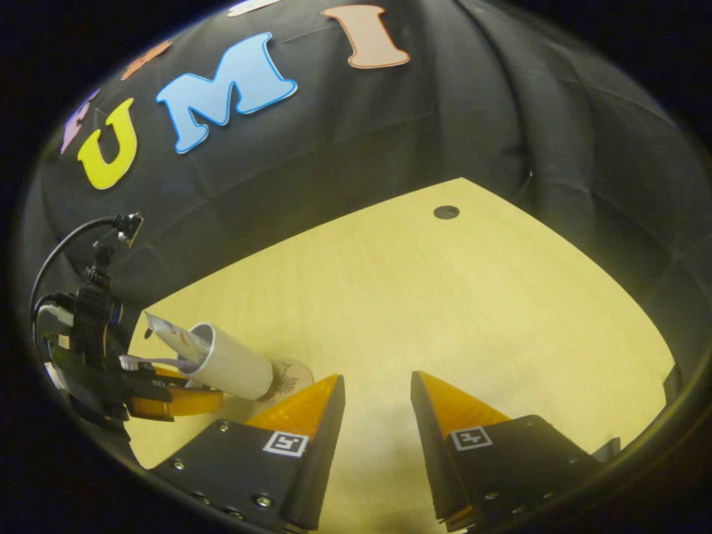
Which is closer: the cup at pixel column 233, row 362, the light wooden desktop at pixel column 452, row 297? the cup
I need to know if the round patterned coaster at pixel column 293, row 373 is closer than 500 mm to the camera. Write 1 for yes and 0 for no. 1
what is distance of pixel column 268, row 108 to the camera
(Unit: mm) about 404 mm
